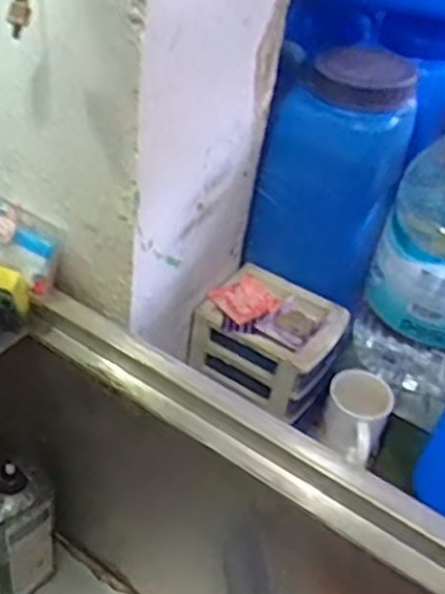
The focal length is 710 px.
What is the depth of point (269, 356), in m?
0.889
